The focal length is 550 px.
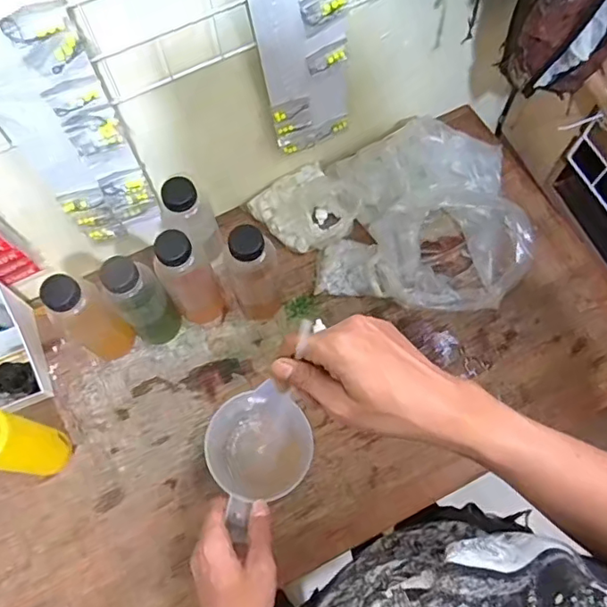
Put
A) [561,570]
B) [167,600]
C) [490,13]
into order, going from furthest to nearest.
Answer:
[490,13], [167,600], [561,570]

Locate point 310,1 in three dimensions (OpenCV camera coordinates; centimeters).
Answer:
(0.6, -29.4, 52.9)

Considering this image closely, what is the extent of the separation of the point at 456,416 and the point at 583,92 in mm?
606

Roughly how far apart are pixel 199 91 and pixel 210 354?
34.1 cm

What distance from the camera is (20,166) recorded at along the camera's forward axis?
0.57 metres

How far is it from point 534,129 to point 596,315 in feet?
1.10

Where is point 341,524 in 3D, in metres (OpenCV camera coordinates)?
(0.047, 0.273, 0.679)

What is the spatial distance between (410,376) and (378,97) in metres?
0.53

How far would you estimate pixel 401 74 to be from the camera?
76.2 cm

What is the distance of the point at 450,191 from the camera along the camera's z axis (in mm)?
723

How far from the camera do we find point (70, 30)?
1.408ft

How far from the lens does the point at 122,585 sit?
0.65m

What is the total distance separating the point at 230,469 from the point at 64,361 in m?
0.31

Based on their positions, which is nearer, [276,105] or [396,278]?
[276,105]

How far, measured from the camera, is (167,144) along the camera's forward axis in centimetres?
67.3

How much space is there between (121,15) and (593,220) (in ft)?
2.46

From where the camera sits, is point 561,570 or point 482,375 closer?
point 561,570

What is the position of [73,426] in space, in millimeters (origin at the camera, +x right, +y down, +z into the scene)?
(-304, 162, 717)

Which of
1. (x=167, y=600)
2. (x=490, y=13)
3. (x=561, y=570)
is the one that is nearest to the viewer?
(x=561, y=570)

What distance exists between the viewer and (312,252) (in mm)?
794

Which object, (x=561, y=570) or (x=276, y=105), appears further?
(x=276, y=105)

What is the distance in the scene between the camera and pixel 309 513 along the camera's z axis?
0.68 metres

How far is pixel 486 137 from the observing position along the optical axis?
33.82 inches
